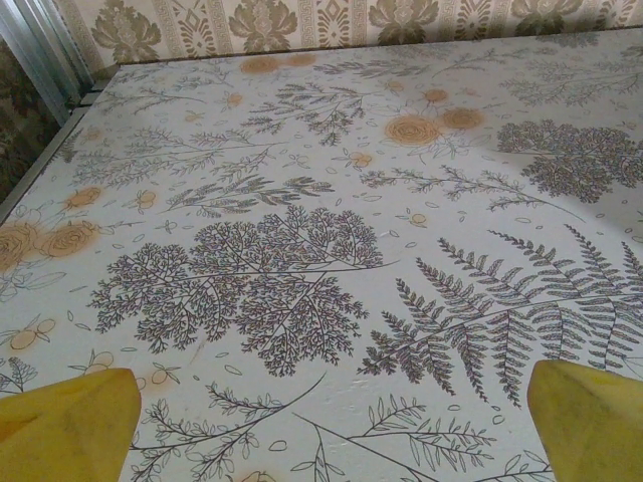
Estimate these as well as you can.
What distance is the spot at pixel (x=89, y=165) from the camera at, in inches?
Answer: 11.4 in
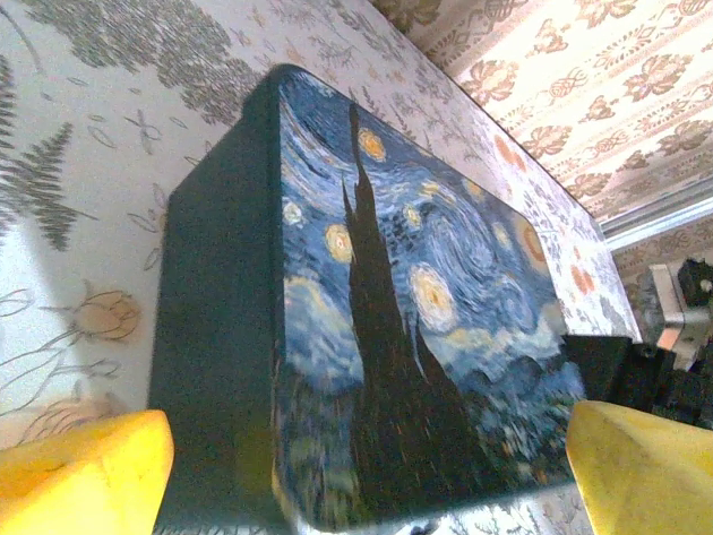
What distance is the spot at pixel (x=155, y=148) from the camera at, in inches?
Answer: 7.0 in
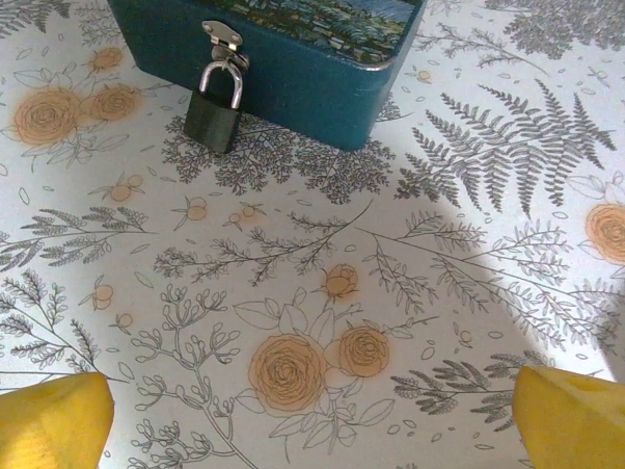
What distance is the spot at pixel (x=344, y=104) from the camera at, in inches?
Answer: 8.6 in
